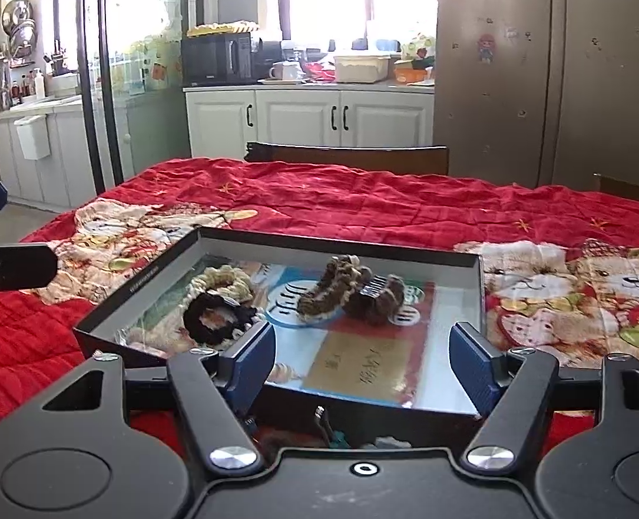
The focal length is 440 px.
(1) Identify the one closer to the camera: the surface at (369,339) or the surface at (24,215).
Solution: The surface at (369,339)
(2) How far does the surface at (149,194) lie from the point of view of this shot in mm?
Solution: ~732 millimeters
(3) Checking: how far is the surface at (535,215) from my camera right now in mm?
Solution: ~572 millimeters
(4) What's the 3D distance the surface at (24,215) to the surface at (535,215) in mm?
Solution: ~3472 millimeters
(5) Tell me how far it is between the surface at (360,15) and the surface at (415,446). Give it in mm.
Solution: ~2350 millimeters
(6) What's the camera's distance to the surface at (360,15) in mm?
Solution: ~2110 millimeters
